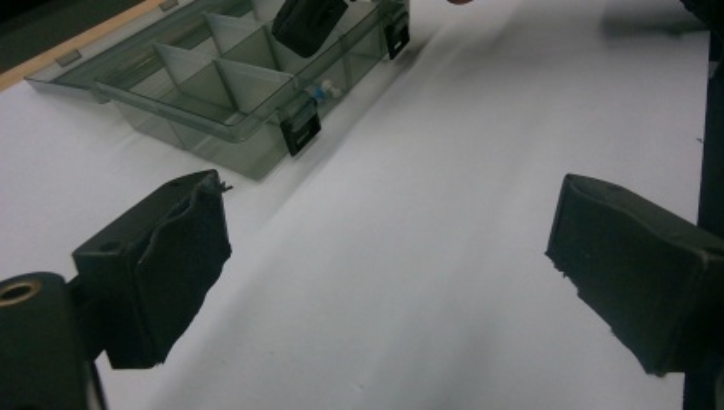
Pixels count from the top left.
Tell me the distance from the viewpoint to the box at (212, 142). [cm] approximately 20.6 centimeters
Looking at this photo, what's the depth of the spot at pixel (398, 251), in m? approximately 0.175 meters
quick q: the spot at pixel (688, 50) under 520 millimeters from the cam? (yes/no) yes
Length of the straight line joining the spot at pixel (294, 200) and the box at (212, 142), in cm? approximately 5.7 centimeters
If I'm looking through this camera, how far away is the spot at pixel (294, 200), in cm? approximately 20.3 centimeters
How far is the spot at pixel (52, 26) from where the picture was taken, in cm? approximately 140.0 centimeters
